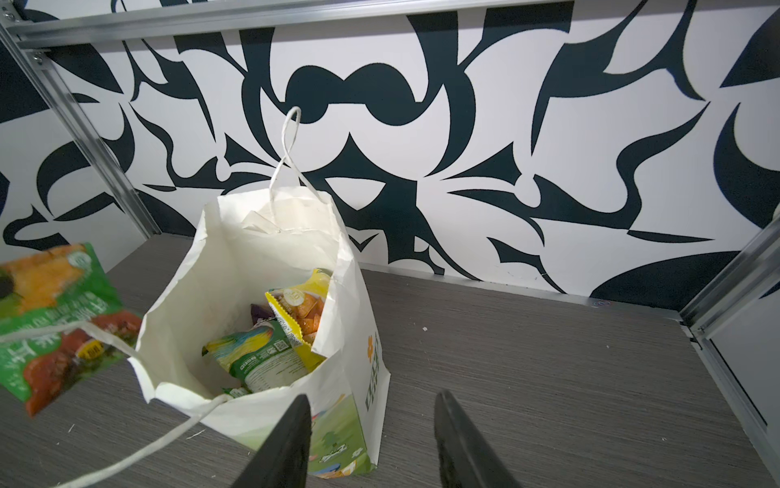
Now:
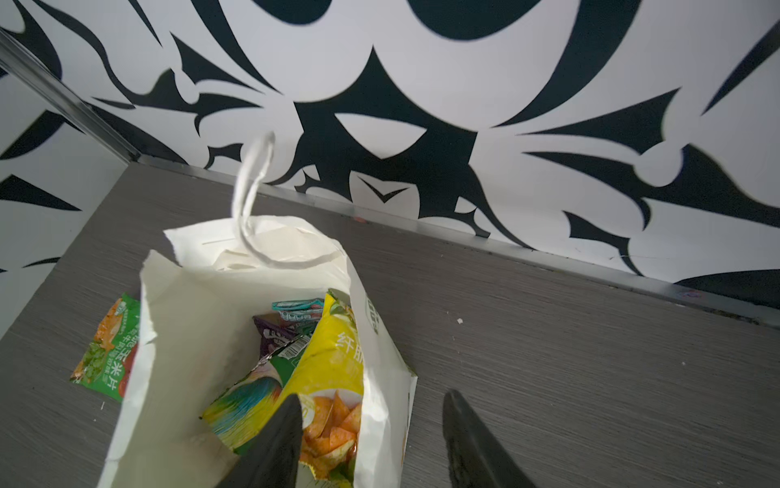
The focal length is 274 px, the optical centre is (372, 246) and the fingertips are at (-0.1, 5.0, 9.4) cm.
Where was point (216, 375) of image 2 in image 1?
[219, 331]
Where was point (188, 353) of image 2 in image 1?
[207, 293]
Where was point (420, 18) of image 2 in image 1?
[374, 116]
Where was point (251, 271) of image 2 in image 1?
[264, 236]
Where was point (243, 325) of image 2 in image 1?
[244, 305]
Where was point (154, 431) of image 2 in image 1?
[178, 325]
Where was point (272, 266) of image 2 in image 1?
[279, 234]
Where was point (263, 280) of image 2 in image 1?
[270, 251]
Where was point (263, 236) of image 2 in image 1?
[278, 204]
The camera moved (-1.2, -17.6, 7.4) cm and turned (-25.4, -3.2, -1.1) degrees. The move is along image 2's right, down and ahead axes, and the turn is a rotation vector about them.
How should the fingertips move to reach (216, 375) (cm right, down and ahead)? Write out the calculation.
Match in image 1: (219, 331)
Lens distortion: small
Without the rotation = (219, 331) rotated by (25.4, 3.2, 1.1) degrees = (243, 203)
Shift in y = 203 - 375 = -172 px
Pixels from centre = 203 - 246 = -43 px
Depth = (focal length · move down - pixels from centre · move ahead) / shift = (274 · (-17.6) - (-43) · 7.4) / (-172) = (-4822.4 - (-318.2)) / (-172) = -4504.2 / (-172) = 26.2 cm
Right of the camera ≈ -15.0 cm
Down from the camera ≈ 11.5 cm
From the fingertips = (right, down, depth) - fingertips = (-15.0, 11.5, 26.2) - (-0.1, 5.0, 9.4) = (-14.9, 6.5, 16.8) cm
Between the fingers? no
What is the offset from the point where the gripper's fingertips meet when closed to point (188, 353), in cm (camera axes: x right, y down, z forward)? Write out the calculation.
Match in image 1: (207, 293)
Lens distortion: small
Without the rotation = (207, 293) rotated by (25.4, 3.2, 1.1) degrees = (224, 166)
Shift in y = 166 - 353 = -187 px
Pixels from centre = 166 - 246 = -80 px
Depth = (focal length · move down - pixels from centre · move ahead) / shift = (274 · (-17.6) - (-80) · 7.4) / (-187) = (-4822.4 - (-592)) / (-187) = -4230.4 / (-187) = 22.6 cm
Right of the camera ≈ -15.2 cm
Down from the camera ≈ 8.2 cm
From the fingertips = (right, down, depth) - fingertips = (-15.2, 8.2, 22.6) - (-0.1, 5.0, 9.4) = (-15.1, 3.2, 13.2) cm
Between the fingers? no
